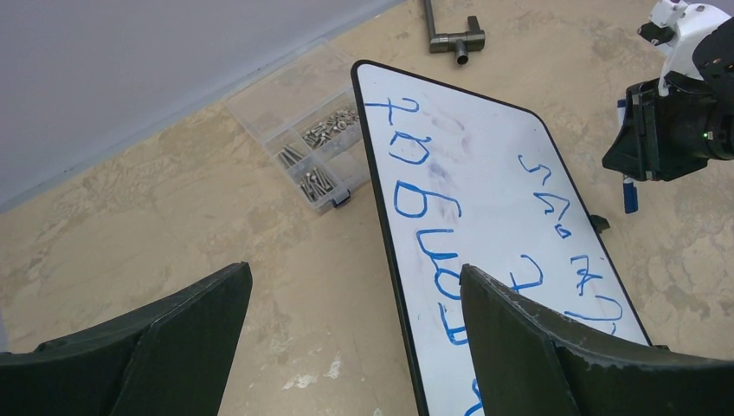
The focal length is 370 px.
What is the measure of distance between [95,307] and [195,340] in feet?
1.600

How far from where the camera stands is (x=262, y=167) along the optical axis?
54.3 cm

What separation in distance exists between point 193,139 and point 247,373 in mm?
359

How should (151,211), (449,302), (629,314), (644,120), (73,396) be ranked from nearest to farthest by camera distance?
(73,396)
(449,302)
(644,120)
(629,314)
(151,211)

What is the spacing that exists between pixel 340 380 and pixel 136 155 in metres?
0.454

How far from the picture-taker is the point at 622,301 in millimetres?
396

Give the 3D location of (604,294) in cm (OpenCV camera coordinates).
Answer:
(24.3, 8.7, 38.6)

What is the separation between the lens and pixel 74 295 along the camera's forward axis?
1.573 feet

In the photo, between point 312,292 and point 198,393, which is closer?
point 198,393

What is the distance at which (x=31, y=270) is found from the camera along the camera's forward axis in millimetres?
499

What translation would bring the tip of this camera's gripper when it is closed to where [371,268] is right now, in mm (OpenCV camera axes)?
(7, 47, 321)

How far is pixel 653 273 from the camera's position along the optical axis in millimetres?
445

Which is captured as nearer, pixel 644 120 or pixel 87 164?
pixel 644 120

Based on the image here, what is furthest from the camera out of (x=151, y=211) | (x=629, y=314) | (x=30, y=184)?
(x=30, y=184)

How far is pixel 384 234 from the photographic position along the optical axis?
291 millimetres

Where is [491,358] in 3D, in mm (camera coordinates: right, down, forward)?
(35, 43, 108)

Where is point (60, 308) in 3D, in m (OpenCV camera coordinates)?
(-0.403, 0.125, 0.474)

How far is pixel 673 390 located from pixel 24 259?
2.275 ft

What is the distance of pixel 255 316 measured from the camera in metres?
0.453

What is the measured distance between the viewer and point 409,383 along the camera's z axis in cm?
41.2

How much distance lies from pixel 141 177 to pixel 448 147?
0.456 m

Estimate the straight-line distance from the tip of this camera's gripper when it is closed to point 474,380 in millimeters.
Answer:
170

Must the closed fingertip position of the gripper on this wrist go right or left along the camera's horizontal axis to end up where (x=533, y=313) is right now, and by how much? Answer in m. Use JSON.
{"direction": "right", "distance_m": 0.049}

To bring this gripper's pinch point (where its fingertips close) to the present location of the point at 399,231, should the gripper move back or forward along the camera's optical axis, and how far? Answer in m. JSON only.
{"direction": "forward", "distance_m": 0.149}

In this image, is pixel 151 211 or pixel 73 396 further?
pixel 151 211

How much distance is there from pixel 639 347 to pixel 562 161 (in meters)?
0.464

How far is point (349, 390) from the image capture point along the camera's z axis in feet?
1.353
